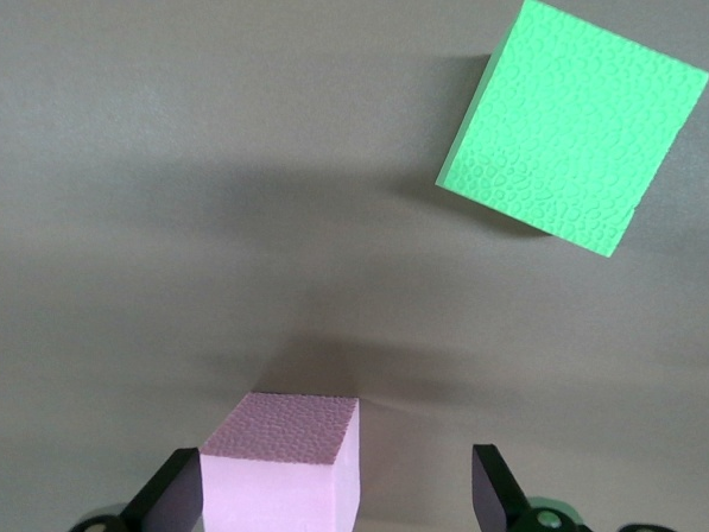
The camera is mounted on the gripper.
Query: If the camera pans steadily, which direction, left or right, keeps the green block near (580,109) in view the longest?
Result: Right
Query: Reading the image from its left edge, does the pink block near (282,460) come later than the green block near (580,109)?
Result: No
